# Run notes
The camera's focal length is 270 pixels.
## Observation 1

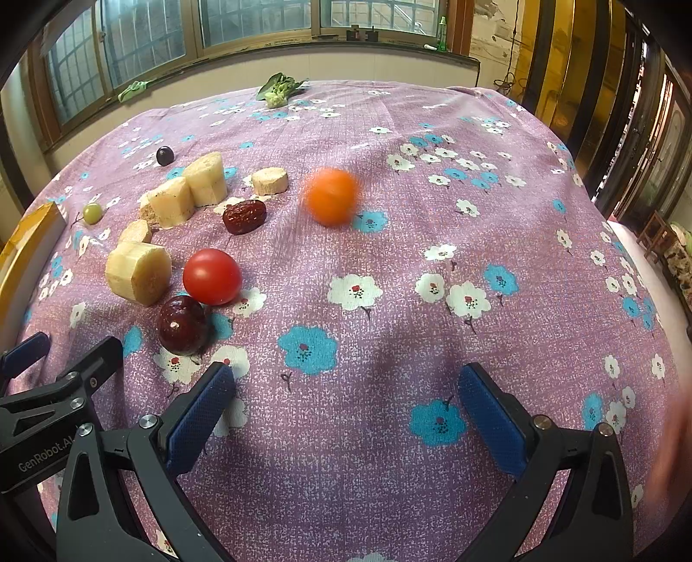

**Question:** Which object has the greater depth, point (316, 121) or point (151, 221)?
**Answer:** Point (316, 121).

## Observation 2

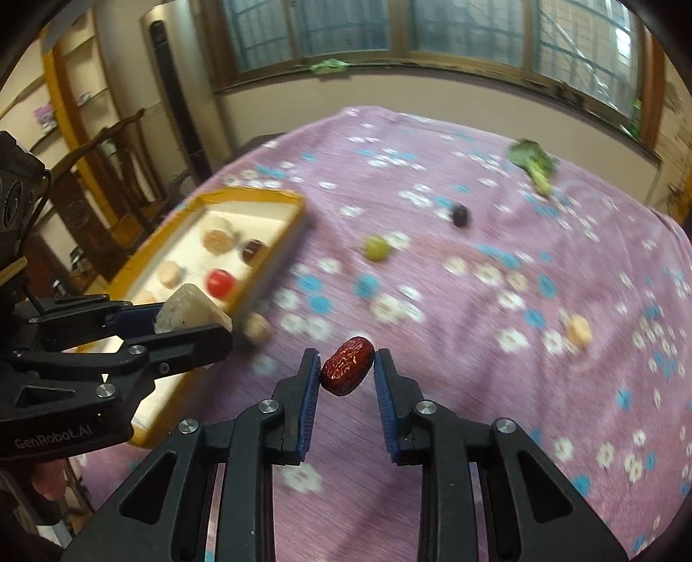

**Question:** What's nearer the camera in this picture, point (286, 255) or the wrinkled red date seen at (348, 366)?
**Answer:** The wrinkled red date seen at (348, 366).

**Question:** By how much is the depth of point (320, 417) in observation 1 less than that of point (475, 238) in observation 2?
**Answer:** 161 millimeters.

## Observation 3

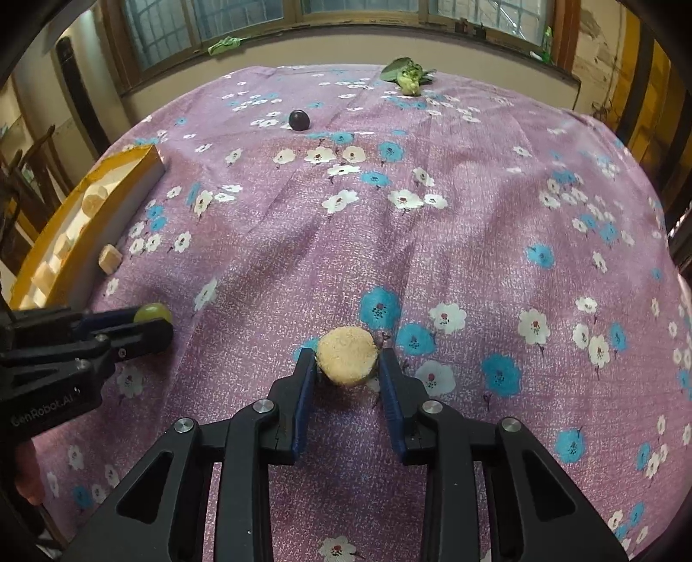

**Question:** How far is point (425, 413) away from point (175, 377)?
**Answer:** Roughly 131 millimeters.

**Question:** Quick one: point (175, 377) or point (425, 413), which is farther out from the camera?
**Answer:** Point (175, 377).

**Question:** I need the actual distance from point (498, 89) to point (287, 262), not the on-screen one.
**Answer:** Roughly 586 millimeters.

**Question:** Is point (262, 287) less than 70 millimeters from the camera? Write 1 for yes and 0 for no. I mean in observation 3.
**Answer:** 0

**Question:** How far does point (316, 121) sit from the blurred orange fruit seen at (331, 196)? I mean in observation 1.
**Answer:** Roughly 220 millimeters.

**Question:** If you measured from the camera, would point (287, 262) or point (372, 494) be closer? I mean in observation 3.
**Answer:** Point (372, 494).

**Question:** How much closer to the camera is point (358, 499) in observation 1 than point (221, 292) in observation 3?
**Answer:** 67 millimeters.

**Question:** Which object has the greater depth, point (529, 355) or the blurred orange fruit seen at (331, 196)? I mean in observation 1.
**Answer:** The blurred orange fruit seen at (331, 196).

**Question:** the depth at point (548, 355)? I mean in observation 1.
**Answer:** Roughly 110 millimeters.

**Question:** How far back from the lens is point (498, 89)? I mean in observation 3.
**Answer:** Roughly 373 millimeters.

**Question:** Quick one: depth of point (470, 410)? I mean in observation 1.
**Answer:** Roughly 91 millimeters.

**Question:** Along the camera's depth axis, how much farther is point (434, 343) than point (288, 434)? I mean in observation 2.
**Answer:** Roughly 121 millimeters.

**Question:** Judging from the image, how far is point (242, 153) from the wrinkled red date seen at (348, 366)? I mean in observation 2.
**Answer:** Roughly 1549 millimeters.

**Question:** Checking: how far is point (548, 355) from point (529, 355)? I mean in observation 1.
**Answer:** Roughly 15 millimeters.

